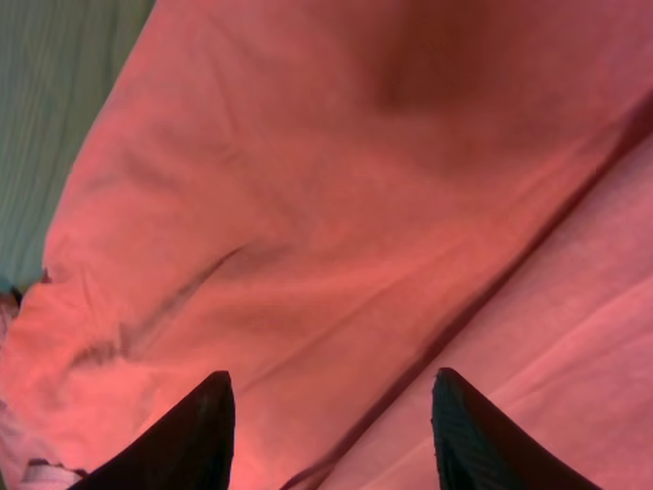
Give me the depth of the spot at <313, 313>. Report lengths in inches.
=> It's roughly 9 in from the lens.
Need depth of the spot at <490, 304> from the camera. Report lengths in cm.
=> Somewhere near 18 cm.
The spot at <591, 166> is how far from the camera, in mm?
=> Depth: 146 mm.
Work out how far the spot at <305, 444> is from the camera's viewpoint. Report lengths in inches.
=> Around 10 in.
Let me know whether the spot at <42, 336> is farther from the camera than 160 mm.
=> yes
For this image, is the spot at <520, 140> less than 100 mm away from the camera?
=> no
